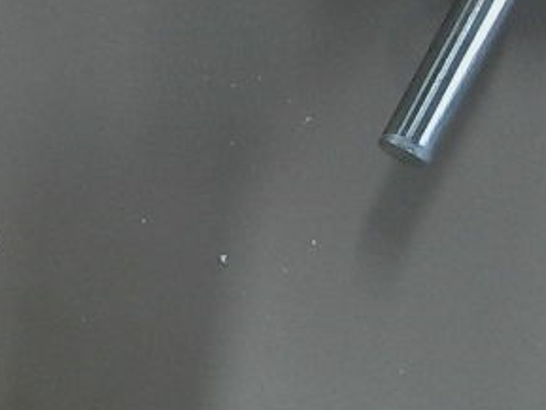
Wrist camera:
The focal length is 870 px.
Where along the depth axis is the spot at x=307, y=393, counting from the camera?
Around 35 cm.
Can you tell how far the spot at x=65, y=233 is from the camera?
Around 36 cm.
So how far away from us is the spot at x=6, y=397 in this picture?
Around 36 cm.
